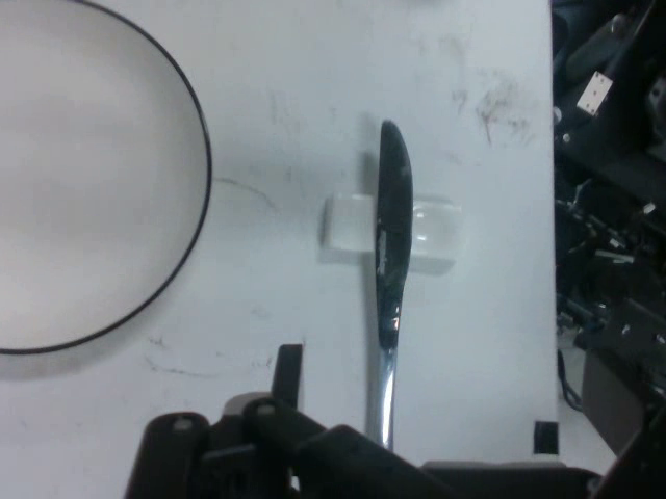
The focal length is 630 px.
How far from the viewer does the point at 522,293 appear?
353 mm

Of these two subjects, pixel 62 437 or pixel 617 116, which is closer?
pixel 62 437

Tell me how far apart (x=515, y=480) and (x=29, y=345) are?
28.5 centimetres

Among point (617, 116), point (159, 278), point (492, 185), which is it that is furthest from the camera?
point (617, 116)

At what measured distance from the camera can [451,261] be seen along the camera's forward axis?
34.0cm

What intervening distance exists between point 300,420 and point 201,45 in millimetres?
277

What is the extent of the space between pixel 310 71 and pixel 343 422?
0.195 metres

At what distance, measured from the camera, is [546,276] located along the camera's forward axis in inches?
13.96

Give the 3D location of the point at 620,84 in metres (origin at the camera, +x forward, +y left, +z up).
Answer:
(0.687, -0.310, 0.178)

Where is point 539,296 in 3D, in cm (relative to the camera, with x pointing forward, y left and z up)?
(35.3, -11.5, -2.7)

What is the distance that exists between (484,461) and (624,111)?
0.506 m

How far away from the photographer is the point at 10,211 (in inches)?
13.19

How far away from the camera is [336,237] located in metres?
0.332

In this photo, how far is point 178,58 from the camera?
0.349 meters

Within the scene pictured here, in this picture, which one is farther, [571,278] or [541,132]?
[571,278]

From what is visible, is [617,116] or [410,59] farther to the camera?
[617,116]

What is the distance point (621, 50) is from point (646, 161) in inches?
4.99

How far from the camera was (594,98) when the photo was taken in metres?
0.641

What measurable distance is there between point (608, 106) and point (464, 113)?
41.5 cm

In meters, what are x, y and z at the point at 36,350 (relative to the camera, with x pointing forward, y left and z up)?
(0.308, 0.144, -0.050)

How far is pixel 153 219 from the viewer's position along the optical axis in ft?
1.099

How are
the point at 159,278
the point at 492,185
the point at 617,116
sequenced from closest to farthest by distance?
the point at 159,278 < the point at 492,185 < the point at 617,116

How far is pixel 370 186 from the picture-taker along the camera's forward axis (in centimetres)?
35.1
